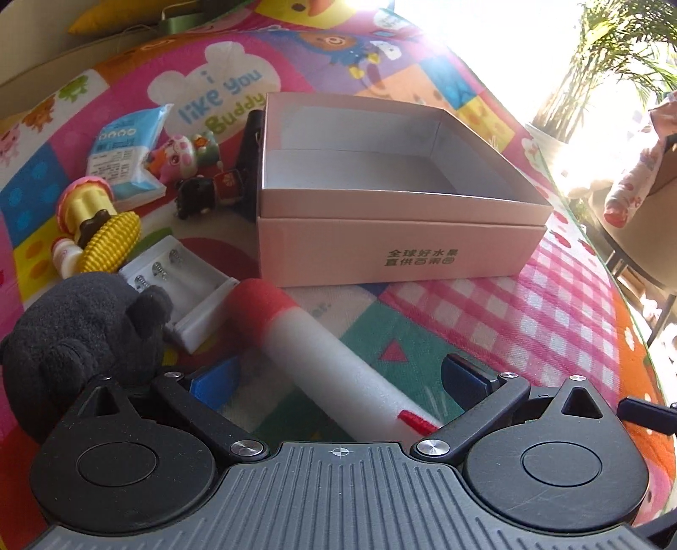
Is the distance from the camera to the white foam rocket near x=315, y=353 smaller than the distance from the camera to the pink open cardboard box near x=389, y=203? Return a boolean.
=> True
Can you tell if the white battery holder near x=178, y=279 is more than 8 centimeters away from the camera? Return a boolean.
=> True
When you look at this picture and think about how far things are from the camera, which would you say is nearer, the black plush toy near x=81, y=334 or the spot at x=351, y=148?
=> The black plush toy near x=81, y=334
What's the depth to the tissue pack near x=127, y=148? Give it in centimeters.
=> ~22.0 centimeters
